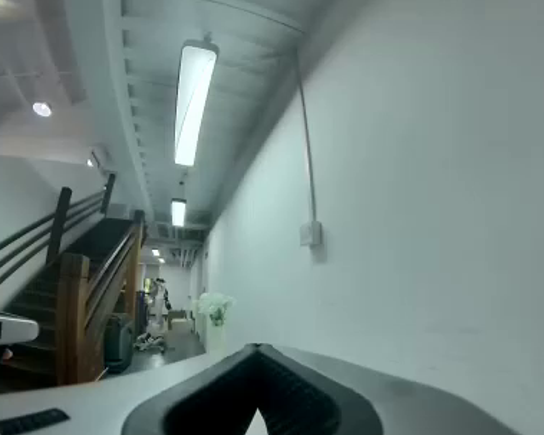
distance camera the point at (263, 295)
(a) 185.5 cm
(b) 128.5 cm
(b)

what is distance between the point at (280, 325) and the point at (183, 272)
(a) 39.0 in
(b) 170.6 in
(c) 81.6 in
(b)

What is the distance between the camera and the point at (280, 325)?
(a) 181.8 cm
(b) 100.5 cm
(b)

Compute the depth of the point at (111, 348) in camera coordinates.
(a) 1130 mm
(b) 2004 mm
(b)

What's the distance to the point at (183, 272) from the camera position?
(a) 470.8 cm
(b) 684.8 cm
(a)

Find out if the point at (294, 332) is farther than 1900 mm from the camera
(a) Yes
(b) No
(b)

